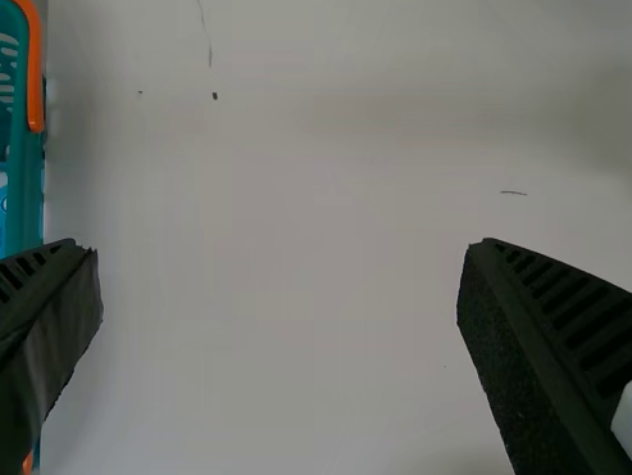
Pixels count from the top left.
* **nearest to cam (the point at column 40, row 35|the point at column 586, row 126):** The point at column 40, row 35
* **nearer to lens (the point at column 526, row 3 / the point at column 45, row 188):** The point at column 45, row 188
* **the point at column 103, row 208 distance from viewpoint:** 37 cm
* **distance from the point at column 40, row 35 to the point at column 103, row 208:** 13 cm
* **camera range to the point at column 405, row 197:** 40 cm
